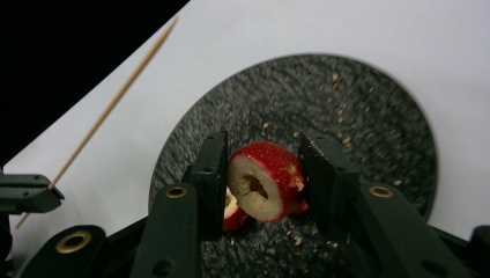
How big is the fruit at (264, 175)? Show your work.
True size ≈ 3.0 cm
Edge pixels: (253, 143), (279, 217)
Apparent size = √((279 − 253)² + (217 − 143)²) = 78 px
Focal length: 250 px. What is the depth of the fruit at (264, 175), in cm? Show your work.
Distance = focal length × true size ÷ apparent size = 250 × 3.0 ÷ 78 = 9.6 cm
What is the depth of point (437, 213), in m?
0.139
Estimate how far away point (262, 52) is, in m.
0.300
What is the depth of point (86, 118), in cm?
40.0
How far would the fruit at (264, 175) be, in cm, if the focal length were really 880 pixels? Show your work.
Distance = focal length × true size ÷ apparent size = 880 × 3.0 ÷ 78 = 33.8 cm
